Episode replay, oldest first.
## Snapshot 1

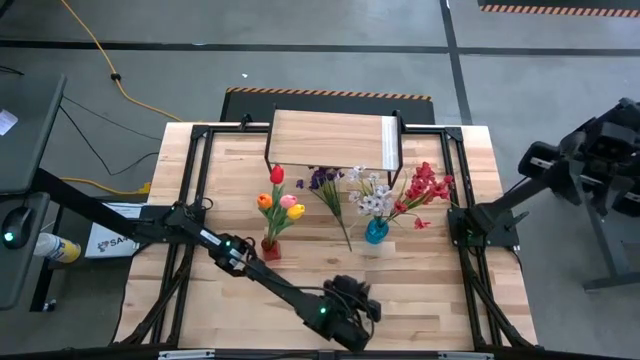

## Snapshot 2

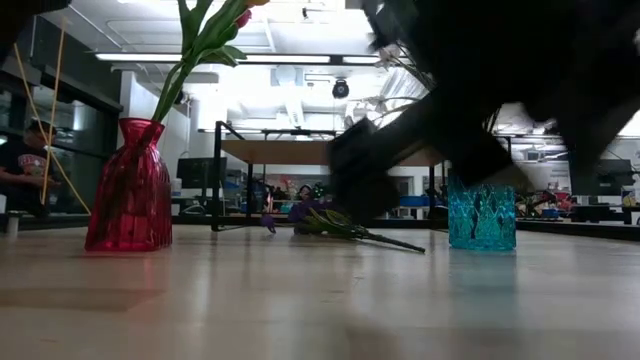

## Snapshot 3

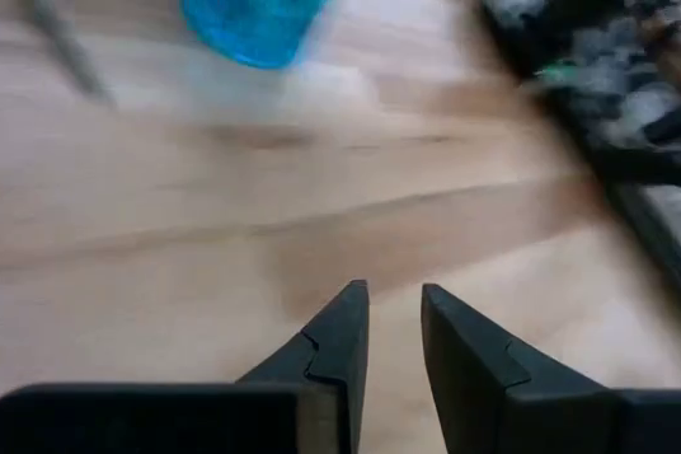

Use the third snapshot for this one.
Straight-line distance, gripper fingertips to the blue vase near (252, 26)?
Estimated at 13.8 cm.
